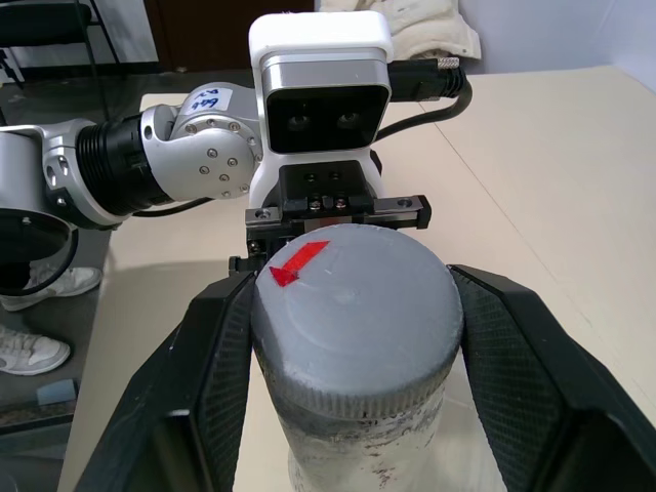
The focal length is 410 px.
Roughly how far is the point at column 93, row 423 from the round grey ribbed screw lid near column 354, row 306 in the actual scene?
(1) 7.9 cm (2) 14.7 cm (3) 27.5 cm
3
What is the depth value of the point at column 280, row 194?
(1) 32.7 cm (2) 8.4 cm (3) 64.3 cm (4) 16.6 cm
4
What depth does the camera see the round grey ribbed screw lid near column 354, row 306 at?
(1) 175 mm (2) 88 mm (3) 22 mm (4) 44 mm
2
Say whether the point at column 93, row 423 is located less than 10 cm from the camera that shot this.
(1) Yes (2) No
2
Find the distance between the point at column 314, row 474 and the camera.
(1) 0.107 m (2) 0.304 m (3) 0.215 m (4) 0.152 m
1
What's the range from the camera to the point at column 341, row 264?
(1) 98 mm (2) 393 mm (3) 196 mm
1
